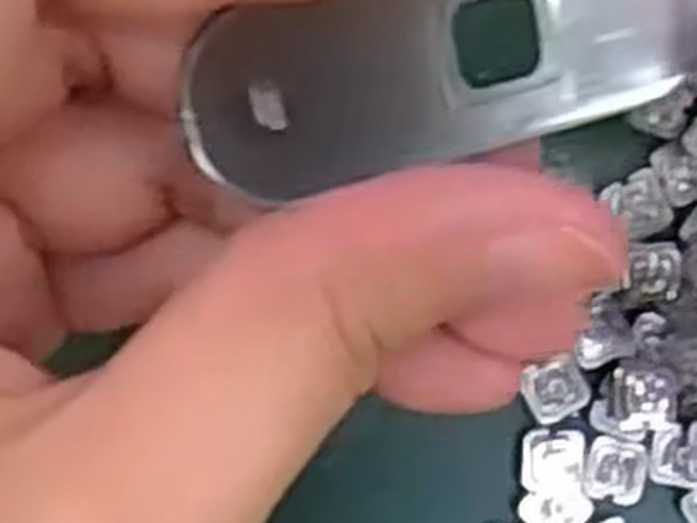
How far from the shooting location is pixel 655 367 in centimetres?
22.3

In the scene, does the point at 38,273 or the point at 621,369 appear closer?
the point at 38,273

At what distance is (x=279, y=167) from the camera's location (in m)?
0.126

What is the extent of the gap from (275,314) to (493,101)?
0.029 metres

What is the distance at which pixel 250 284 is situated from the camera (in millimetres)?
120

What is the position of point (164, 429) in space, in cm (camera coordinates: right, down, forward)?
(-1.5, 1.4, 11.4)

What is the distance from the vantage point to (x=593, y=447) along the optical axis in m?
0.223

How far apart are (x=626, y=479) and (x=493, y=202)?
0.112 meters

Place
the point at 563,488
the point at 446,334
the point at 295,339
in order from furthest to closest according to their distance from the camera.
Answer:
the point at 563,488 → the point at 446,334 → the point at 295,339

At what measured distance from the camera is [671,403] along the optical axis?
0.223 m

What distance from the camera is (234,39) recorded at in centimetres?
12.2

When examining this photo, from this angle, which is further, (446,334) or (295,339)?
(446,334)

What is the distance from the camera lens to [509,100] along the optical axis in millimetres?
130

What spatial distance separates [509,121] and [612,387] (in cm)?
10.2

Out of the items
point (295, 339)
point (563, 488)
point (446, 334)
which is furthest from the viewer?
point (563, 488)

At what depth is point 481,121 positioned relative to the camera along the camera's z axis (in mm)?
129

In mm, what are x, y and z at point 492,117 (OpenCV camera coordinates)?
(13, -13, 129)

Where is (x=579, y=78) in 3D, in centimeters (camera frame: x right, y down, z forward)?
(2.2, -1.7, 13.2)

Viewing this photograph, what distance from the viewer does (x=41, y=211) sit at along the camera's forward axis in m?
0.128

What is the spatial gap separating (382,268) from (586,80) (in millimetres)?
28

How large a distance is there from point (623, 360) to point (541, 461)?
2.1 cm

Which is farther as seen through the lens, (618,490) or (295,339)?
(618,490)
